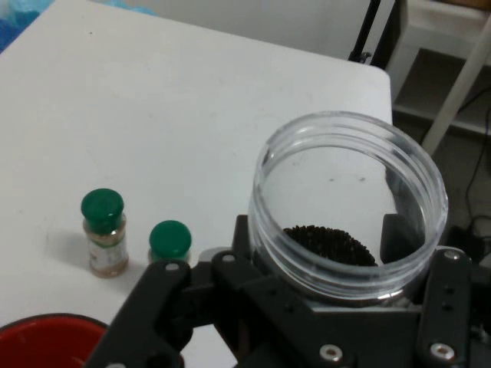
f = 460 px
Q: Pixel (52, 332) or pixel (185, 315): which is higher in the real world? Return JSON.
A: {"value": "pixel (185, 315)"}
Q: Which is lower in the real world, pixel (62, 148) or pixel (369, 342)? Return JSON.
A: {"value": "pixel (62, 148)"}
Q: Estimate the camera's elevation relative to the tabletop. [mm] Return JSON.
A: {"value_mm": 436}
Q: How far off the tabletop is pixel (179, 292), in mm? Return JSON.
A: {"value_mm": 315}
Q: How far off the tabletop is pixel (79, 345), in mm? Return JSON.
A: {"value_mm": 41}
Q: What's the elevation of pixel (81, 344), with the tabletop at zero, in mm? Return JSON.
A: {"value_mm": 43}
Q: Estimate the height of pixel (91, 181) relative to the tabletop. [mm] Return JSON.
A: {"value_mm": 0}
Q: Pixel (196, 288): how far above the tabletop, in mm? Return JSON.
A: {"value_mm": 314}
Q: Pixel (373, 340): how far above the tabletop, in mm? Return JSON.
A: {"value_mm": 338}
